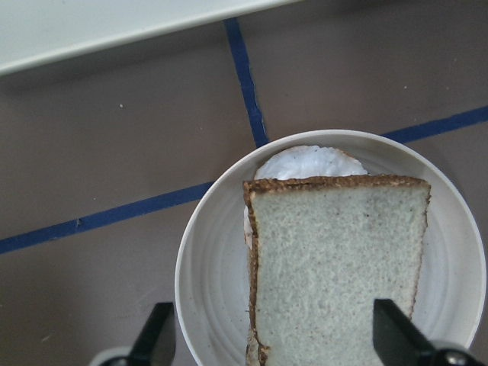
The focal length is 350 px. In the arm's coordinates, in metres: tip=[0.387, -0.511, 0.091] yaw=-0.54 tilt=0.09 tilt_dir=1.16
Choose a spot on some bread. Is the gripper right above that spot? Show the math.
Bread: pixel (338, 239)
Where the gripper would land: (267, 281)
Error right in the image ≈ 0.041 m
Error up in the image ≈ 0.023 m
Image right, in the arm's axes = (cos(yaw), sin(yaw)) = (cos(-0.54), sin(-0.54)) = (0.858, -0.514)
Image up, in the arm's axes = (-sin(yaw), cos(yaw)) = (0.514, 0.858)
Move = error right · image right + error up · image up = 0.041 · (0.858, -0.514) + 0.023 · (0.514, 0.858) = (0.047, -0.001) m
New position = tip + move = (0.387, -0.511) + (0.047, -0.001) = (0.434, -0.512) m
Length of the move = √(0.047² + (-0.001)²) = 0.047 m
Lined up (within 0.02 m)? 0.047 ≥ 0.02, so no
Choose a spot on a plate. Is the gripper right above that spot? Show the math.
Plate: pixel (210, 278)
Where the gripper would land: (267, 281)
Error right in the image ≈ -0.037 m
Error up in the image ≈ -0.008 m
Image right, in the arm's axes = (cos(yaw), sin(yaw)) = (cos(-0.54), sin(-0.54)) = (0.858, -0.514)
Image up, in the arm's axes = (-sin(yaw), cos(yaw)) = (0.514, 0.858)
Move = error right · image right + error up · image up = -0.037 · (0.858, -0.514) + (-0.008) · (0.514, 0.858) = (-0.036, 0.012) m
New position = tip + move = (0.387, -0.511) + (-0.036, 0.012) = (0.351, -0.499) m
Length of the move = √((-0.036)² + 0.012²) = 0.038 m
Lined up (within 0.02 m)? 0.038 ≥ 0.02, so no
